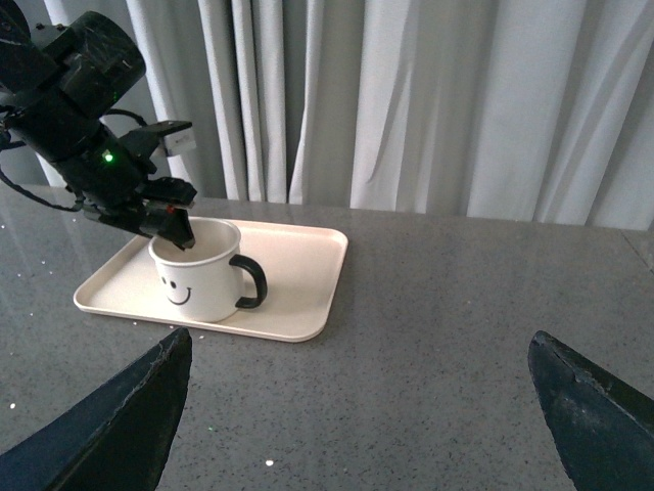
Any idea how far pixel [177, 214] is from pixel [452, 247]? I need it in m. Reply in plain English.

Around 0.377 m, point to point.

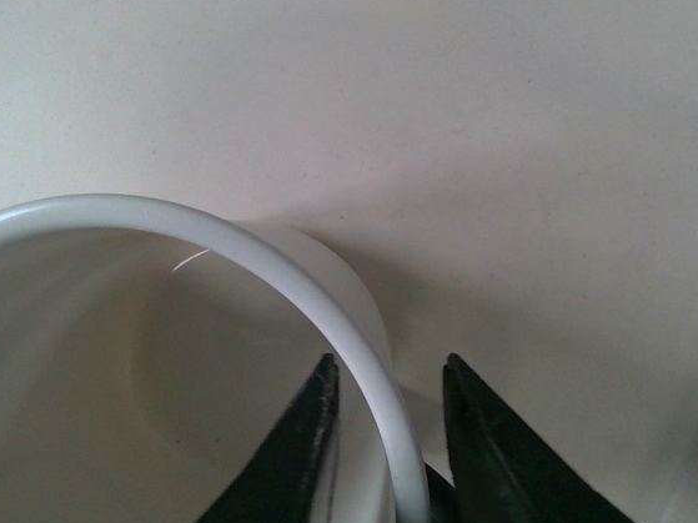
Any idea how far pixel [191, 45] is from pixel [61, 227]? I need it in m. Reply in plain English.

Around 0.104 m, point to point.

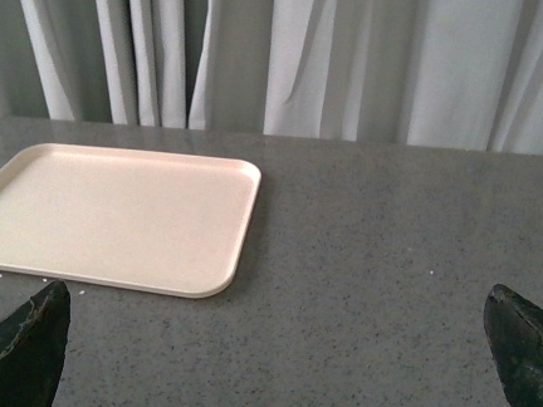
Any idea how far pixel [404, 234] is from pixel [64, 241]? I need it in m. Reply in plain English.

Around 0.339 m, point to point.

